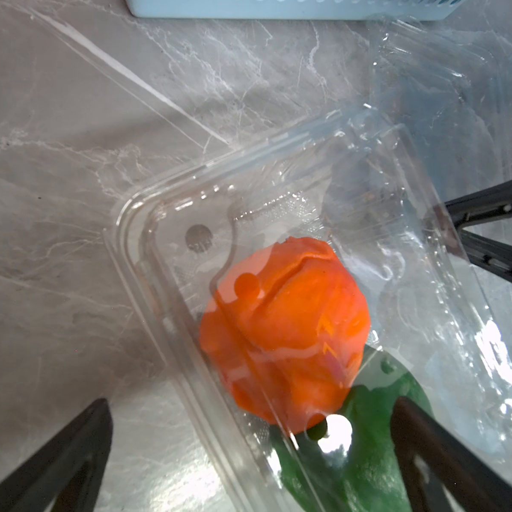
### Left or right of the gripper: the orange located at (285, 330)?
right

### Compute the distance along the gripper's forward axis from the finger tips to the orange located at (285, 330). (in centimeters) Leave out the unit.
2.2

